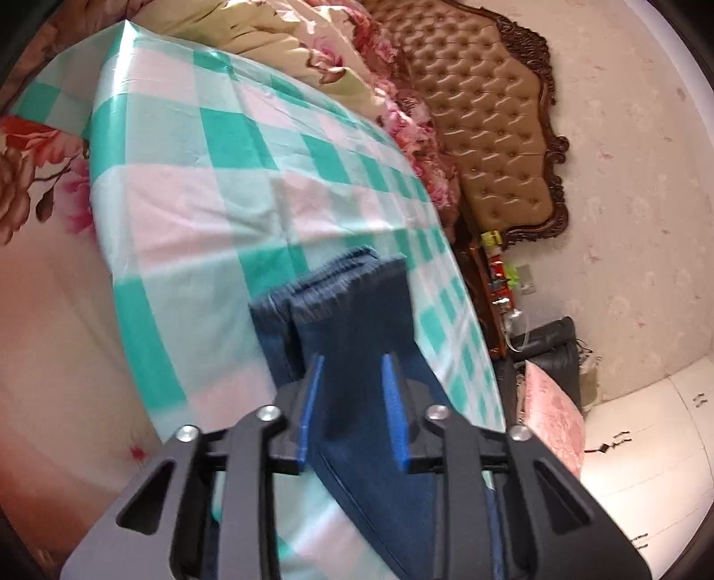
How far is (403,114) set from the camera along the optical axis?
2.135 feet

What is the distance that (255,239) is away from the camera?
0.152 metres

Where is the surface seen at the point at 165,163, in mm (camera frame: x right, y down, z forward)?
(-103, -71, 110)

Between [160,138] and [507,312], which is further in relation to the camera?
[507,312]

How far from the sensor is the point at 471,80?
3.536 feet

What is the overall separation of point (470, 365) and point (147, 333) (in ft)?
1.599

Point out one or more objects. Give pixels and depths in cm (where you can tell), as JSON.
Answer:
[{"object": "checked sheet", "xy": [187, 188], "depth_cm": 12.0}, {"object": "pants", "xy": [357, 321]}]

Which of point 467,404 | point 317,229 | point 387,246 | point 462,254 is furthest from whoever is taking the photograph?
point 462,254

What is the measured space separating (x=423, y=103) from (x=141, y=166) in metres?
1.299

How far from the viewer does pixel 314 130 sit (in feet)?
0.836

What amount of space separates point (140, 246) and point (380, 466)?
0.204 meters

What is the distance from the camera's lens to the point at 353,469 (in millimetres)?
159

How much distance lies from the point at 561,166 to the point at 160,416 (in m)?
1.723

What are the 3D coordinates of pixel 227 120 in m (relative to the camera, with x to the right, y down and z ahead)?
(-0.092, -0.123, 0.151)

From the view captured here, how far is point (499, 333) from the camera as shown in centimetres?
113.6

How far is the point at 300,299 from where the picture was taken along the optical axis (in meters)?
0.144

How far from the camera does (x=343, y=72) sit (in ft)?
1.264

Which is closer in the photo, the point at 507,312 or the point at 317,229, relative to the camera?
the point at 317,229
